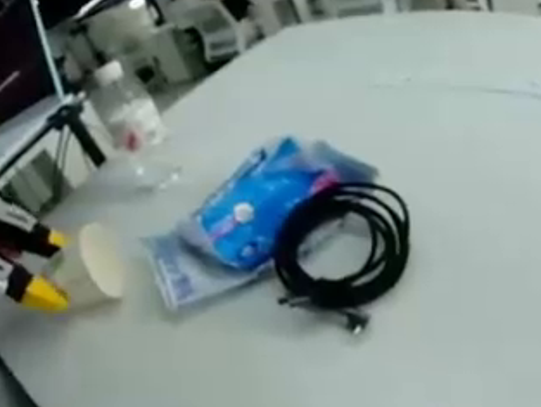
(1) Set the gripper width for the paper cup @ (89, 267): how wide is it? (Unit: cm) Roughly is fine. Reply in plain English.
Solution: The estimated width of the paper cup @ (89, 267) is 7 cm.
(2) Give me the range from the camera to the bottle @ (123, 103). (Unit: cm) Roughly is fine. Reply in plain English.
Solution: Measured from the camera, the bottle @ (123, 103) is 40 cm away.
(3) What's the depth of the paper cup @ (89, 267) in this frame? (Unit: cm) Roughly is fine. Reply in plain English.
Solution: Along the camera's viewing axis, the paper cup @ (89, 267) is 31 cm out.
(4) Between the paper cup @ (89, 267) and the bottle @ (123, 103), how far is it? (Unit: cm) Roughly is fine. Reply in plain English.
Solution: The bottle @ (123, 103) and the paper cup @ (89, 267) sit about 21 cm from each other.
